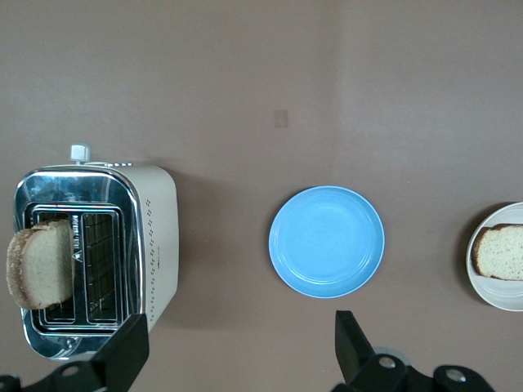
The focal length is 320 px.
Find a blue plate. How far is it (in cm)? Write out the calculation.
Pixel: (328, 234)
Endpoints: (269, 242), (384, 242)
Apparent size = 384 − 269 = 115 px
Real size ≈ 19.9 cm
Distance = focal length × real size ÷ apparent size = 320 × 19.9 ÷ 115 = 55.4 cm
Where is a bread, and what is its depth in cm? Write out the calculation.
Pixel: (41, 249)
Endpoints: (38, 224), (40, 308)
Apparent size = √((40 − 38)² + (308 − 224)²) = 84 px
Real size ≈ 9.7 cm
Distance = focal length × real size ÷ apparent size = 320 × 9.7 ÷ 84 = 37.0 cm
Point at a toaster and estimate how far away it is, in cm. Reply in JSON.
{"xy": [118, 206], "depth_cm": 37.1}
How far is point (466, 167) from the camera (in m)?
0.549
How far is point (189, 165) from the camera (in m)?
0.546
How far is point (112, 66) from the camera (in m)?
0.525
